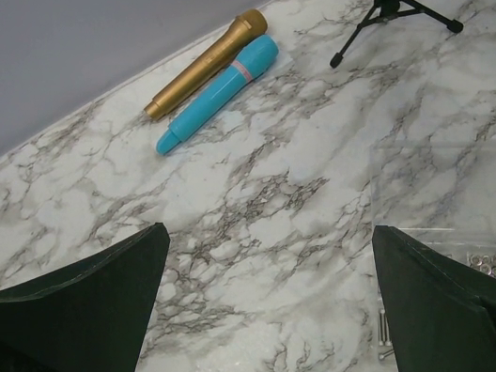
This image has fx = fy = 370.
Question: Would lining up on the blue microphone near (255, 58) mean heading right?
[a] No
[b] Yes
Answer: [a] No

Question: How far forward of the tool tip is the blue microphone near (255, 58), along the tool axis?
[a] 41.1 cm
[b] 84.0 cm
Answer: [a] 41.1 cm

